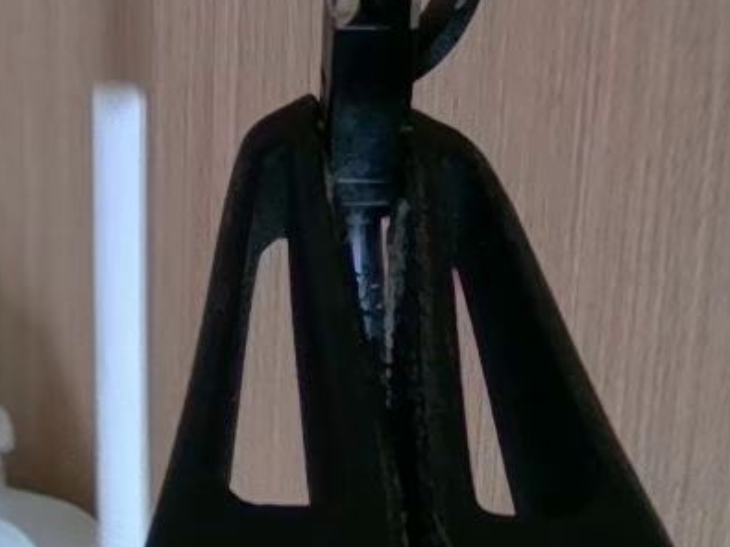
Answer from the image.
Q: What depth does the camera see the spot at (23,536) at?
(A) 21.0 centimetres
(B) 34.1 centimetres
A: B
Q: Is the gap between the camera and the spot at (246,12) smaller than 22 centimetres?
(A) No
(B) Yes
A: A
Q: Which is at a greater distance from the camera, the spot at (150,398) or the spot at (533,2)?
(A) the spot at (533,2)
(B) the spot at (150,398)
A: B
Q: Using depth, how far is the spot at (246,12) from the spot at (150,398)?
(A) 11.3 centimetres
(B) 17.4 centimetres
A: A
